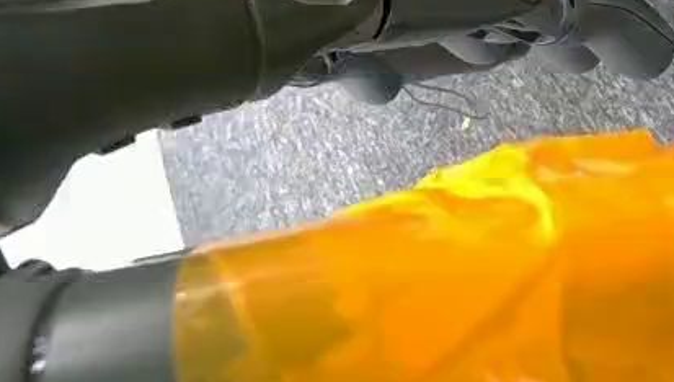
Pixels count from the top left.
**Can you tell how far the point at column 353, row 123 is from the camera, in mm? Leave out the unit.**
1126

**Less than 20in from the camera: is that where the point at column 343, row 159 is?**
Nope.

